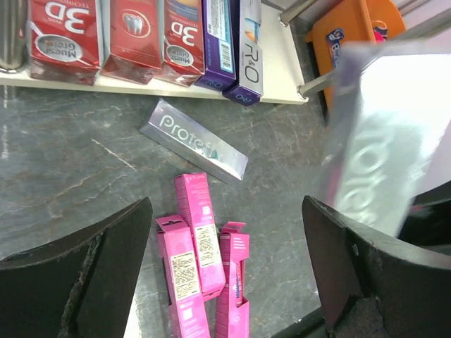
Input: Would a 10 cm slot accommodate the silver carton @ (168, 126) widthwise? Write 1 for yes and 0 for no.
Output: 1
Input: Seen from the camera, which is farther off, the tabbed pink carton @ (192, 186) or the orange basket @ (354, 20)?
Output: the orange basket
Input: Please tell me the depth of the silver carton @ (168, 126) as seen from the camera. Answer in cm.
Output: 37.3 cm
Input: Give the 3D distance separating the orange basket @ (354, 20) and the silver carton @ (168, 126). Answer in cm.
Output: 51.7 cm
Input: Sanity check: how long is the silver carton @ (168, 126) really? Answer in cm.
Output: 16.8 cm
